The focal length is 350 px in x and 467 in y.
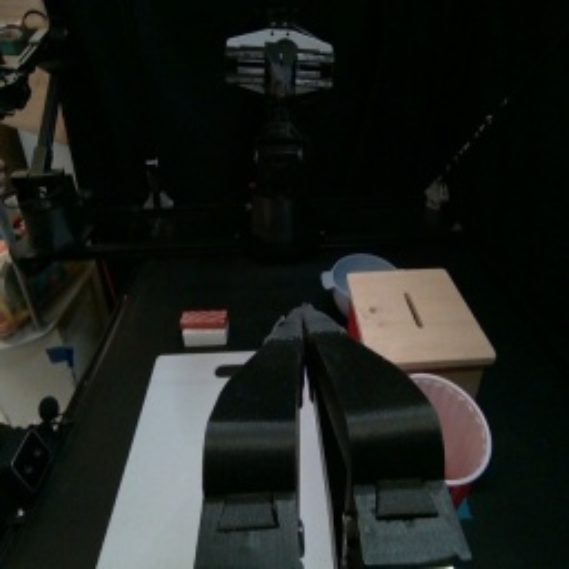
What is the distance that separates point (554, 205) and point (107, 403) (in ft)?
2.400

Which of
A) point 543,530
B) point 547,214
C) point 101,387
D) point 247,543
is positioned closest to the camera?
point 247,543

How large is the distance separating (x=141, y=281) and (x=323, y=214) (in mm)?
451

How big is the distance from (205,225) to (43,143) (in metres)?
0.351

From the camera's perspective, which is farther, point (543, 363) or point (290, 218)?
point (290, 218)

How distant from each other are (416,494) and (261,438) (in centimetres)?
3.3

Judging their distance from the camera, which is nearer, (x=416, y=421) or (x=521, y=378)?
(x=416, y=421)

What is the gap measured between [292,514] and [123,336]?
59.2cm

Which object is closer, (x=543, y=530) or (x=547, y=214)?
(x=543, y=530)

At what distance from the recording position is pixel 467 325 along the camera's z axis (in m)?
0.433

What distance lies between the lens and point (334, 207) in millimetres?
917

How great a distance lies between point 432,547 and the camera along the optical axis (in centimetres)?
6.3

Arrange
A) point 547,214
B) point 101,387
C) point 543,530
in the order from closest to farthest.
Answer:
point 543,530 → point 101,387 → point 547,214

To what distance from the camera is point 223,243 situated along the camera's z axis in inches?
30.95

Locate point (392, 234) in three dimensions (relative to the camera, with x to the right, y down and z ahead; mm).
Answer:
(246, -89, 811)

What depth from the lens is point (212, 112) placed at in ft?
2.669

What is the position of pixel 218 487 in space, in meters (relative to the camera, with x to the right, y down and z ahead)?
(-0.014, 0.031, 0.070)

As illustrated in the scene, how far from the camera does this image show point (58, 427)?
0.445 m

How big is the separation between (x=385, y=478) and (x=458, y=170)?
2.954ft

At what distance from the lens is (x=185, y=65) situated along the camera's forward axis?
30.49 inches

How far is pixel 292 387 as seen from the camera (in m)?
0.086

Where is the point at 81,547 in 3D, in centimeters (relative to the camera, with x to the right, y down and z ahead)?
(-21.5, 20.5, 35.9)

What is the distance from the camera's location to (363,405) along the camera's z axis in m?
0.078
